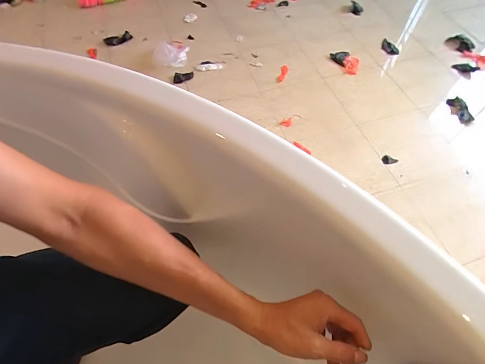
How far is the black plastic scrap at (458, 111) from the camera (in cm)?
120.7
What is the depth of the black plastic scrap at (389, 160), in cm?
105.0
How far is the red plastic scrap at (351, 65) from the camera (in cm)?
133.4
